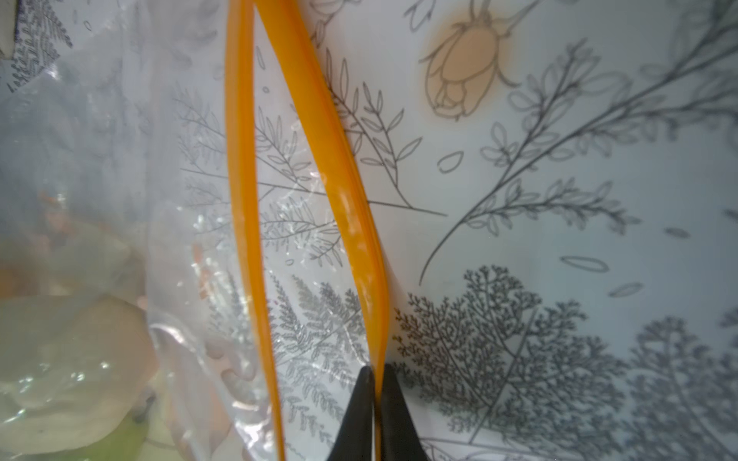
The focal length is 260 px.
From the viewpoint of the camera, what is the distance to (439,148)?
0.229ft

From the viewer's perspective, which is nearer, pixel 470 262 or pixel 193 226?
pixel 470 262

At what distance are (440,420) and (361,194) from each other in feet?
0.26

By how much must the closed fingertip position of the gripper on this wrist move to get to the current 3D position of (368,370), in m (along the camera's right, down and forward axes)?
(-0.002, -0.004, -0.002)

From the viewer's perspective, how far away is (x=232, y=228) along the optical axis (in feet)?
0.39

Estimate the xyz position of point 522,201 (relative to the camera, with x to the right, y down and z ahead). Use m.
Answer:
(0.037, -0.007, 0.064)

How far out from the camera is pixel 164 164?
0.428ft

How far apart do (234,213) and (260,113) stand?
0.141 ft

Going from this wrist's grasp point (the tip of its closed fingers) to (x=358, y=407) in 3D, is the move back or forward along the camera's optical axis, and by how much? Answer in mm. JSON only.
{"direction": "back", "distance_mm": 20}

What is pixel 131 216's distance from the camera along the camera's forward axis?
0.516 feet

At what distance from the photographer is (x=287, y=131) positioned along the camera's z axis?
0.09m

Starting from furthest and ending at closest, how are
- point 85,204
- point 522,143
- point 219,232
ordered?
point 85,204, point 219,232, point 522,143

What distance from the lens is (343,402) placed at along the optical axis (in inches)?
4.38

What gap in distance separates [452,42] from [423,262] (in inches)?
2.15

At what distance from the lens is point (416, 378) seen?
3.58 inches

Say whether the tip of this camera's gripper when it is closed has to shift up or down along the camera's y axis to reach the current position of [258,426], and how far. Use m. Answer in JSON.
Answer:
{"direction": "down", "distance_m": 0.049}

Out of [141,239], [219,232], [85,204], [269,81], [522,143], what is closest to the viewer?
[522,143]

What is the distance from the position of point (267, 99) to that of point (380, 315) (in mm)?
81

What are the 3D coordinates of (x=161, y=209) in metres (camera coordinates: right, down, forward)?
(-0.116, -0.012, 0.141)

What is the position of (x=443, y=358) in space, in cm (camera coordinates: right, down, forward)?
(2.3, 3.8, 8.4)

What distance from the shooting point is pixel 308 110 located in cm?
8.3

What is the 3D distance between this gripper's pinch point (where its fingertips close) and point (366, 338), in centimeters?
1.4

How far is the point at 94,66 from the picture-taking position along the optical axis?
13.9 centimetres

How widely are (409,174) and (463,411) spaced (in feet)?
0.24

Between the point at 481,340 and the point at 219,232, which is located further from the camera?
the point at 219,232

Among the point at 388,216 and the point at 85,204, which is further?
the point at 85,204

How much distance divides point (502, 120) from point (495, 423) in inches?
3.31
